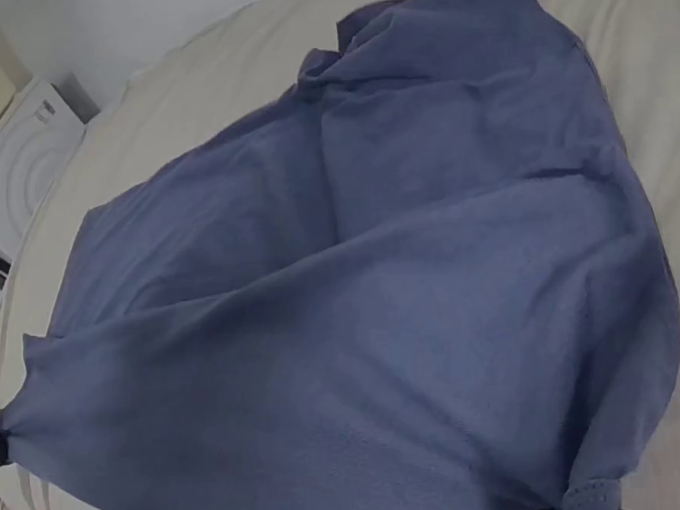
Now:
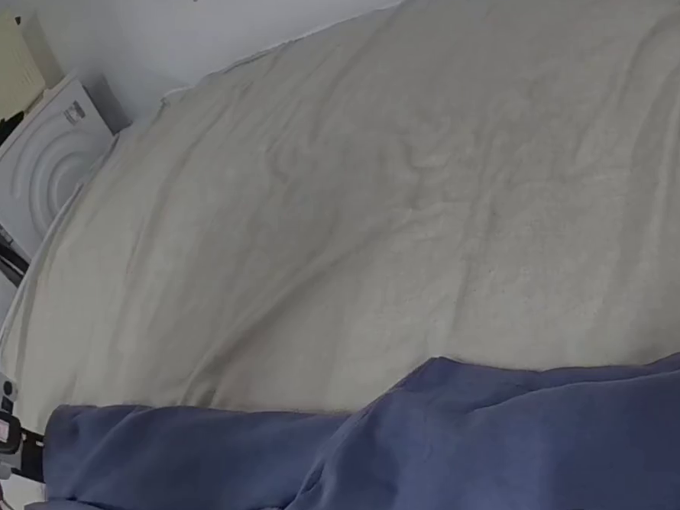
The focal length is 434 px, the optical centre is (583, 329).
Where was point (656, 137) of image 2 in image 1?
[583, 28]
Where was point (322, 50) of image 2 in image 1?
[270, 6]
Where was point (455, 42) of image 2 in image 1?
out of view
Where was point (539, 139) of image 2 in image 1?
hidden
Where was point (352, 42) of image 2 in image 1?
out of view
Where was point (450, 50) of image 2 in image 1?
out of view
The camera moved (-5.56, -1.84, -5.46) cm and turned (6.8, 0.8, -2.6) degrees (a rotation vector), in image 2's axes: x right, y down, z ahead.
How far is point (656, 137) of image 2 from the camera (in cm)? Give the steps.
In image 1: (583, 28)
Lens distortion: too large to triangulate
Depth by eye ≈ 33.4 cm
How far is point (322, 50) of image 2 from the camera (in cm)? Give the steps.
In image 1: (270, 6)
Lens distortion: too large to triangulate
Depth by eye ≈ 62.7 cm
